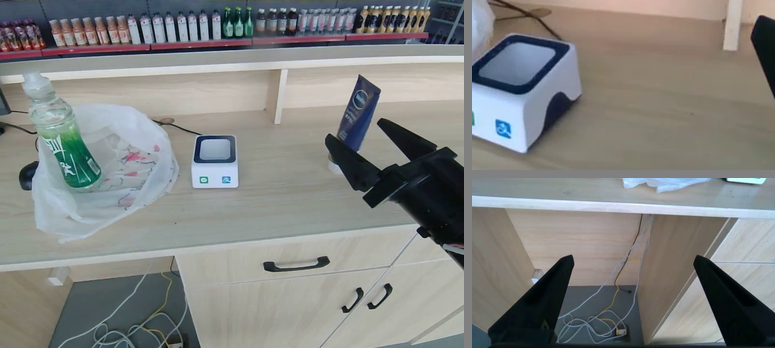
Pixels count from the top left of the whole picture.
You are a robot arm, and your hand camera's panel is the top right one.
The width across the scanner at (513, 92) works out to 14.0 cm.
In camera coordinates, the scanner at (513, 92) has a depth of 35.6 cm.
